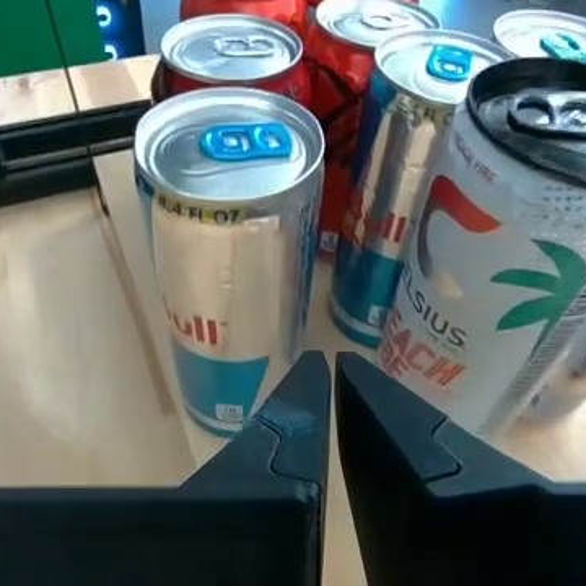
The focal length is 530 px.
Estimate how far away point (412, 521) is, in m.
0.061
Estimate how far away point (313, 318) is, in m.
0.271
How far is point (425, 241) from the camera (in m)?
0.145
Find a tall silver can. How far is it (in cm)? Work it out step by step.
Position in the image: (227, 139)
Edge pixels: (155, 261), (311, 261)
Size in pixels = 311 - 155 = 156 px
Real size: about 4.5 cm
Distance = focal length * real size / size in pixels = 530 * 4.5 / 156 = 15.3 cm
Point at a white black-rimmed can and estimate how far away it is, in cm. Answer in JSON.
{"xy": [572, 165], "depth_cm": 11.0}
